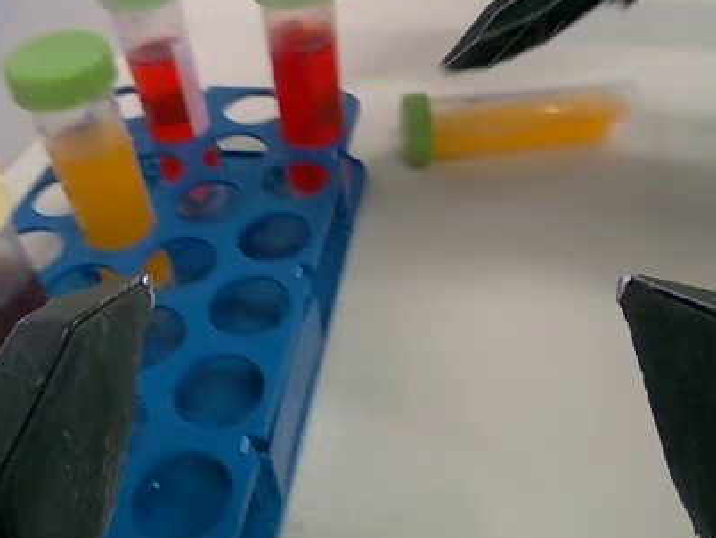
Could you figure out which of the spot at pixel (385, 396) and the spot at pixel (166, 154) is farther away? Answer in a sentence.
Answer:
The spot at pixel (166, 154) is deeper.
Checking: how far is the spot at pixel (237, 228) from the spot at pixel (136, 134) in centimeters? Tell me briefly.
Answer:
Around 8.8 centimeters.
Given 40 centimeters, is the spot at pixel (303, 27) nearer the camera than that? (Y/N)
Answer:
Y
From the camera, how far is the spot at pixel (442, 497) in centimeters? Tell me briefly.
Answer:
Close to 22.6 centimeters.
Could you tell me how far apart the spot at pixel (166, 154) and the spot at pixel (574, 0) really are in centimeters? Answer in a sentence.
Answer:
It comes to 17.9 centimeters.
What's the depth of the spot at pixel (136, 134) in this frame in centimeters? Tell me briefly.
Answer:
31.6 centimeters, roughly.
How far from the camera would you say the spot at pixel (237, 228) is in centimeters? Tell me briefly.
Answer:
26.5 centimeters from the camera.
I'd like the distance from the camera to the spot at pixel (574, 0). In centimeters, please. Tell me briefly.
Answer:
About 27.3 centimeters.
